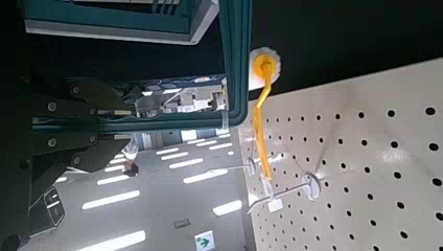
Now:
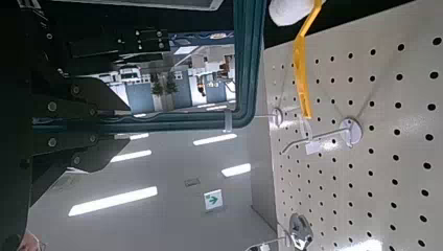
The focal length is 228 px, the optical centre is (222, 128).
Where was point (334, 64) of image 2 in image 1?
[291, 124]
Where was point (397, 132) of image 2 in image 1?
[346, 190]
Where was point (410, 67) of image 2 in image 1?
[346, 134]
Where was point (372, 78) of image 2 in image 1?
[321, 140]
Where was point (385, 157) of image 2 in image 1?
[340, 212]
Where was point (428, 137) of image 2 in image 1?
[369, 196]
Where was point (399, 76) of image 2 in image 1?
[340, 141]
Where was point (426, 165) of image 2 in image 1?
[372, 222]
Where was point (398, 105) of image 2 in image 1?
[343, 165]
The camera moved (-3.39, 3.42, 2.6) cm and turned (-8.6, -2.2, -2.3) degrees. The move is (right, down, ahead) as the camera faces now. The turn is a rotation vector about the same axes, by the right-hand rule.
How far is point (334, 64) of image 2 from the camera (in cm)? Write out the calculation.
Match in image 1: (291, 124)
Lens distortion: small
Without the rotation = (291, 124) rotated by (8.6, 2.2, 2.3) degrees = (302, 92)
Shift in x = 302 - 334 = -32 px
Pixels from centre = 302 - 222 = 80 px
Depth = (focal length * move right - pixels from centre * move ahead) / shift = (228 * (-3.39) - 80 * 2.6) / (-32) = (-772.92 - 208) / (-32) = -980.92 / (-32) = 30.7 cm
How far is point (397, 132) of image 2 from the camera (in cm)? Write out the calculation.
Match in image 1: (346, 190)
Lens distortion: small
Without the rotation = (346, 190) rotated by (8.6, 2.2, 2.3) degrees = (352, 160)
Shift in x = 352 - 397 = -45 px
Pixels from centre = 352 - 222 = 130 px
Depth = (focal length * move right - pixels from centre * move ahead) / shift = (228 * (-3.39) - 130 * 2.6) / (-45) = (-772.92 - 338) / (-45) = -1110.92 / (-45) = 24.7 cm
